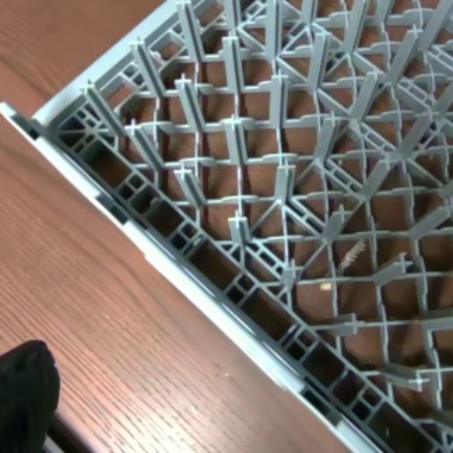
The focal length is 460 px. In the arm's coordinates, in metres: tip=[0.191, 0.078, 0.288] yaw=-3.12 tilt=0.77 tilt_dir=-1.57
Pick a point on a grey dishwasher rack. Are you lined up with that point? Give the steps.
Grey dishwasher rack: pixel (375, 160)
Spot straight below the gripper: (257, 352)
Offset right in the picture ≈ 0.109 m
Offset up in the picture ≈ 0.171 m
Picture right, in the arm's axes = (cos(yaw), sin(yaw)) = (cos(-3.12), sin(-3.12)) = (-1.000, -0.022)
Picture up, in the arm's axes = (-sin(yaw), cos(yaw)) = (0.022, -1.000)
Move = offset right × picture right + offset up × picture up = 0.109 × (-1.000, -0.022) + 0.171 × (0.022, -1.000) = (-0.105, -0.173) m
New position = tip + move = (0.191, 0.078) + (-0.105, -0.173) = (0.086, -0.095) m
Length of the move = √((-0.105)² + (-0.173)²) = 0.202 m
Lined up (within 0.02 m)? 0.202 ≥ 0.02, so no
